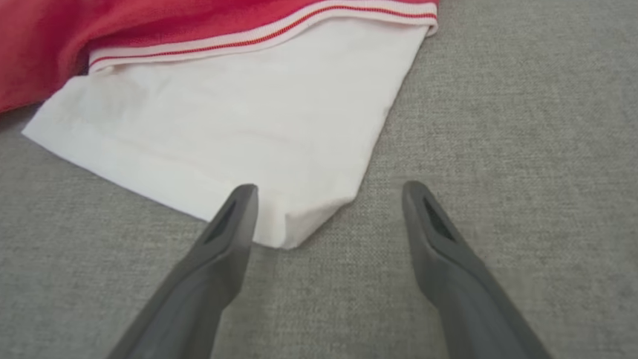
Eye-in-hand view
Prompt: In terms of distance to the camera, which is greater: the spot at (427, 276) or the spot at (315, 162)? Tell me briefly.
Response: My answer is the spot at (315, 162).

Prompt: Range to the spot at (251, 167)? Tell me briefly.
Response: Somewhere near 12.9 cm.

Prompt: If I'm looking through this camera, how far away is the spot at (45, 24)? Tell me briefly.
Response: Somewhere near 16.8 cm.

Prompt: camera to the spot at (599, 222) distance pls
Tell me briefly.
Response: 9.5 cm from the camera.

